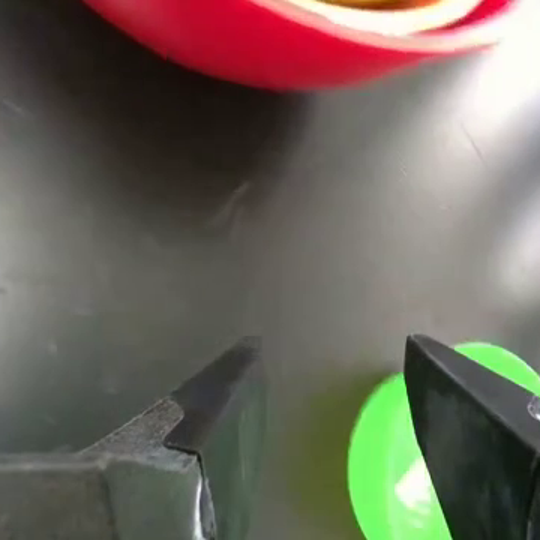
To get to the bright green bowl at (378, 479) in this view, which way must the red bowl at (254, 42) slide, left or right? right
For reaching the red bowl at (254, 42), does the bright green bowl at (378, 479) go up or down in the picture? up
